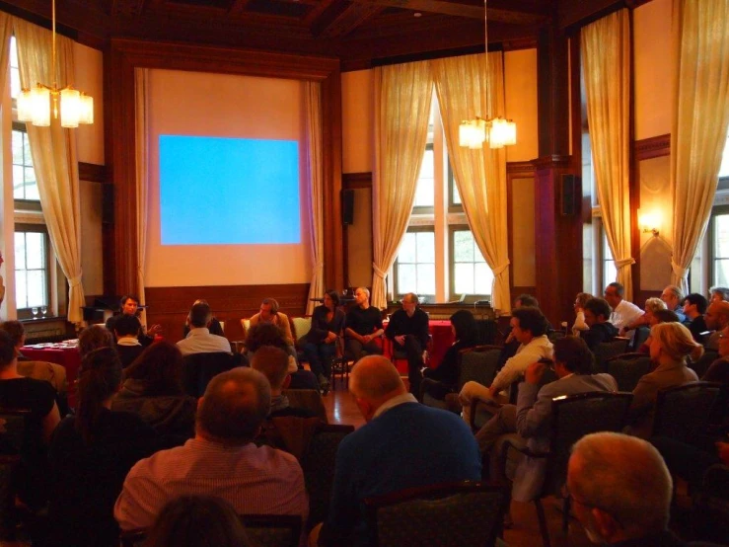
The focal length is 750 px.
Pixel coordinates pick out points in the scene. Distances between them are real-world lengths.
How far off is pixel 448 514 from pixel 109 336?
3178mm

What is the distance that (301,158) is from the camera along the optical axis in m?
11.7

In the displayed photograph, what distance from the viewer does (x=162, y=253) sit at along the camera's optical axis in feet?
35.7

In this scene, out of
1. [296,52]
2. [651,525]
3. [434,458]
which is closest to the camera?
[651,525]

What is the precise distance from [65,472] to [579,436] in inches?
93.7

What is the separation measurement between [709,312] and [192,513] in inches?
210

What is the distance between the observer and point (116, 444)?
2793mm

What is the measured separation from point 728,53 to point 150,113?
24.4 ft

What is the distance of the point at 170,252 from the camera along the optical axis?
10922mm

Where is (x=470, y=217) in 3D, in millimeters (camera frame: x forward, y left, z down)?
(11031, -1545, -816)

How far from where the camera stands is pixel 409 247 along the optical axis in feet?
39.1

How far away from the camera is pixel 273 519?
1.90 m

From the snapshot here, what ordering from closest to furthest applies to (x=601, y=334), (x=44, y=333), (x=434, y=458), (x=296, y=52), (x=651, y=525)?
(x=651, y=525), (x=434, y=458), (x=601, y=334), (x=44, y=333), (x=296, y=52)

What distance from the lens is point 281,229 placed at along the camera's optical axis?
37.9ft

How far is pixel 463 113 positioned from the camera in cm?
1107

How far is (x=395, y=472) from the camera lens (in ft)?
8.16

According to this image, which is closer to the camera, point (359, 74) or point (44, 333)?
point (44, 333)

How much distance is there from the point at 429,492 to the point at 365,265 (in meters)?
9.70

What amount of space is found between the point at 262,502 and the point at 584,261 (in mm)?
8603

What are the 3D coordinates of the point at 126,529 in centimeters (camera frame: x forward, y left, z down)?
(227, 71, 77)

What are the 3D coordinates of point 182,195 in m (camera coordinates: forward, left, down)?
(10.94, 2.65, -1.12)

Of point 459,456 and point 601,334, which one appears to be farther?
point 601,334

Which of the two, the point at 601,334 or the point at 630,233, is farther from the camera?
the point at 630,233
